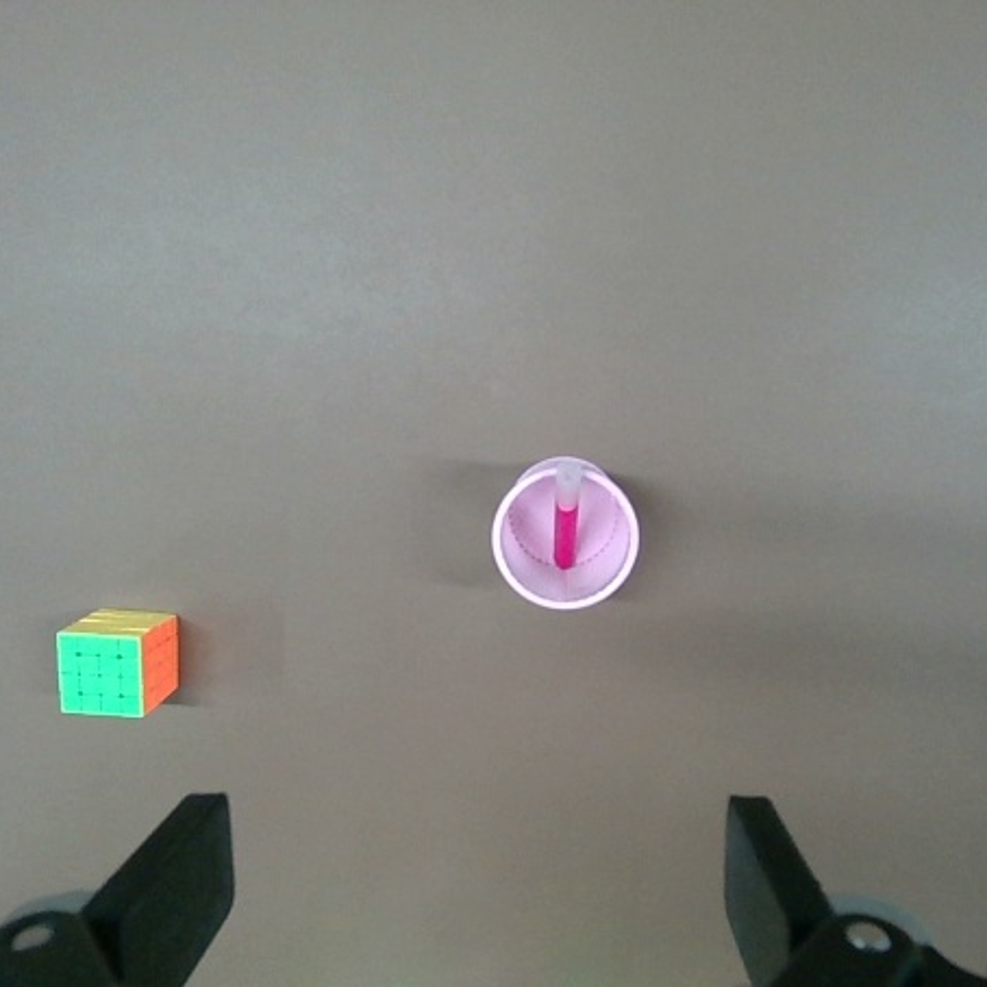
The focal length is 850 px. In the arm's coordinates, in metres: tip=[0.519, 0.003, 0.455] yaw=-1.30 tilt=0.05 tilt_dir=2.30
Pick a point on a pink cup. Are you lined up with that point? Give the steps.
Pink cup: at (529, 570)
Where the gripper would land: (545, 548)
Offset right in the image ≈ -0.010 m
Offset up in the image ≈ -0.010 m
Image right, in the arm's axes = (cos(yaw), sin(yaw)) = (cos(-1.30), sin(-1.30)) = (0.267, -0.964)
Image up, in the arm's axes = (-sin(yaw), cos(yaw)) = (0.964, 0.267)
Move = offset right × image right + offset up × image up = -0.010 × (0.267, -0.964) + (-0.010) × (0.964, 0.267) = (-0.012, 0.007) m
Goal = tip + move = (0.519, 0.003) + (-0.012, 0.007) = (0.507, 0.010) m
Length of the move = √((-0.012)² + 0.007²) = 0.014 m
Lined up (within 0.02 m)? 0.014 < 0.02, so yes
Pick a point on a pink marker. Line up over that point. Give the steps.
Pink marker: at (566, 477)
Where the gripper would land: (545, 548)
Offset right in the image ≈ 0.016 m
Offset up in the image ≈ 0.056 m
Image right, in the arm's axes = (cos(yaw), sin(yaw)) = (cos(-1.30), sin(-1.30)) = (0.267, -0.964)
Image up, in the arm's axes = (-sin(yaw), cos(yaw)) = (0.964, 0.267)
Move = offset right × image right + offset up × image up = 0.016 × (0.267, -0.964) + 0.056 × (0.964, 0.267) = (0.058, 0.000) m
Goal = tip + move = (0.519, 0.003) + (0.058, 0.000) = (0.577, 0.003) m
Length of the move = √(0.058² + 0.000²) = 0.058 m
Lined up before moving (within 0.02 m)? 0.058 ≥ 0.02, so no
